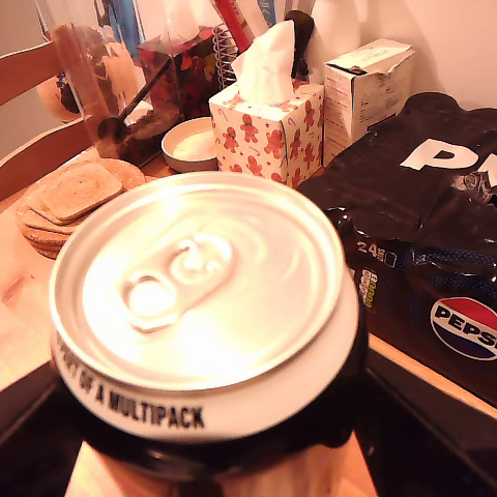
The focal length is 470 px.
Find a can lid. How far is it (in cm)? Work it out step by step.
Location: (201, 279)
Endpoints: (51, 290), (341, 272)
Size in pixels = sqrt((341 - 51)^2 + (290 - 272)^2) = 291 px
Physical size: about 5.1 cm
Distance from the camera = focal length * physical size / size in pixels = 470 * 5.1 / 291 = 8.2 cm
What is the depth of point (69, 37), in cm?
75.9
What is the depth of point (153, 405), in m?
0.071
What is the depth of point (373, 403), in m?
0.108
